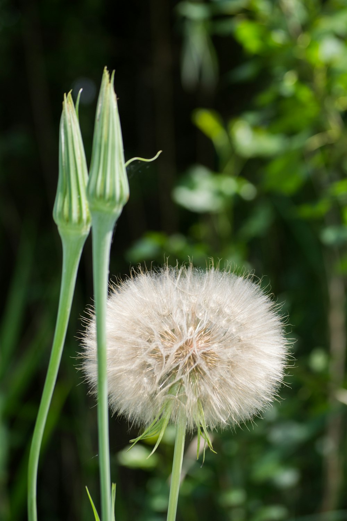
Q1. More than 20 cm wide: is that true of the dandelion seed at pixel (189, 349)?
A1. No

Q2. How far is the dandelion seed at pixel (189, 349) from me, looking through this camera? [cm] A rough figure will do. Digits only.
A2. 30

Q3. Depth estimate for the green flower bud at pixel (107, 155), please. [cm] A rough figure will do. Digits only.
A3. 25

Q4. Check the length of the green flower bud at pixel (107, 155). [cm] A rough figure will do. Digits only.
A4. 5

